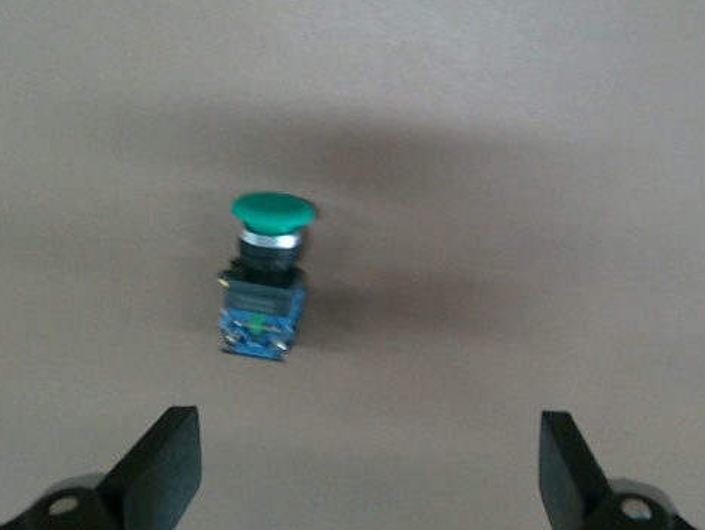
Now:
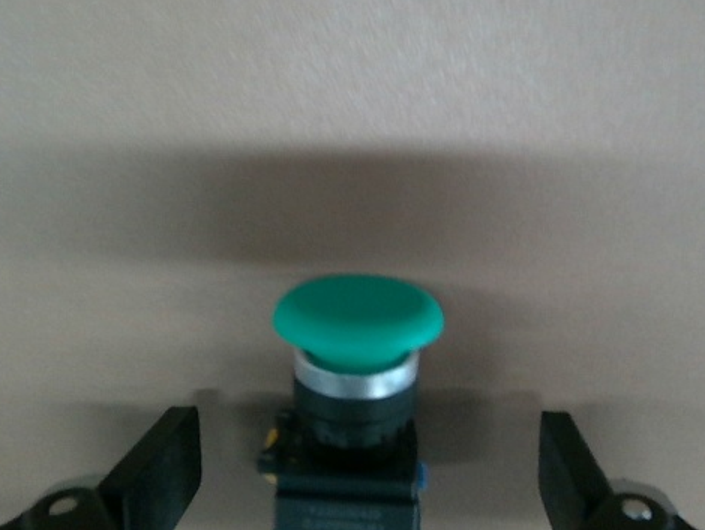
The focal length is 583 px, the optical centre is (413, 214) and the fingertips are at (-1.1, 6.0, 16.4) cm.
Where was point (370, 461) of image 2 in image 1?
[272, 278]
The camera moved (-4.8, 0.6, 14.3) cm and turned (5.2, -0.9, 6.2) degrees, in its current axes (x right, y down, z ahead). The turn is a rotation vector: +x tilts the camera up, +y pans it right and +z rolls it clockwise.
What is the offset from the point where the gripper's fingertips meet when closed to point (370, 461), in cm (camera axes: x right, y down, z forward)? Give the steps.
In image 1: (272, 278)
Lens distortion: small
With the camera's turn undone = (272, 278) rotated by (-5.2, 0.9, -6.2) degrees = (290, 346)
Parallax in y = 346 − 461 = -115 px
Pixels from centre = 346 − 214 = 132 px
Depth = (focal length × move down − pixels from centre × move ahead) / parallax = (583 × 0.6 − 132 × 14.3) / (-115) = (349.8 − 1887.6) / (-115) = -1537.8 / (-115) = 13.4 cm
Right of the camera = (x − centre x) × depth / focal length = (370 − 413) × 13.4 / 583 = -1.0 cm
Down from the camera = (y − centre y) × depth / focal length = (461 − 214) × 13.4 / 583 = 5.7 cm
Offset = (right, down, depth) − fingertips = (-1.0, 5.7, 13.4) − (-1.1, 6.0, 16.4) = (0.1, -0.3, -3.0) cm
If I closed now, would that point be between the fingertips? maybe
